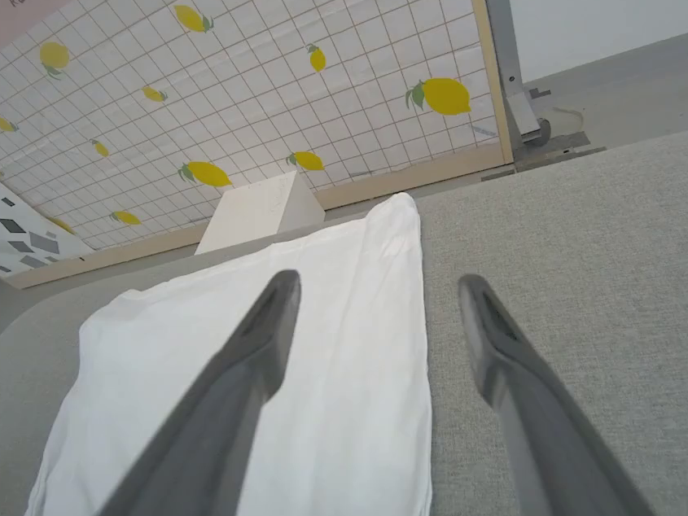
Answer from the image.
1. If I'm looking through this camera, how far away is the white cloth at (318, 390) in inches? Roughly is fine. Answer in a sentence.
From the lens, the white cloth at (318, 390) is about 11 inches away.
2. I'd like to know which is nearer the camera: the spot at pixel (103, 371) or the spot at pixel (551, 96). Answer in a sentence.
Between the spot at pixel (551, 96) and the spot at pixel (103, 371), the nearer to the camera turns out to be the spot at pixel (103, 371).
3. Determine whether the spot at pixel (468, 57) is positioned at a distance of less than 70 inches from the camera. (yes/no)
yes
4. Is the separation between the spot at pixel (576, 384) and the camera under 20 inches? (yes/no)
yes
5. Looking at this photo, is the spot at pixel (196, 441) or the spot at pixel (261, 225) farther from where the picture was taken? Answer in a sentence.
Looking at the spot at pixel (196, 441) and the spot at pixel (261, 225), the one further back is the spot at pixel (261, 225).
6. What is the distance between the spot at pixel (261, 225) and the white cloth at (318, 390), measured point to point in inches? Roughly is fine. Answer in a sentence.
The actual distance between the spot at pixel (261, 225) and the white cloth at (318, 390) is close to 25 inches.
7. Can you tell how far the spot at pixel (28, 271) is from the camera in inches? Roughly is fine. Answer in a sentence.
The range from the camera to the spot at pixel (28, 271) is 58 inches.
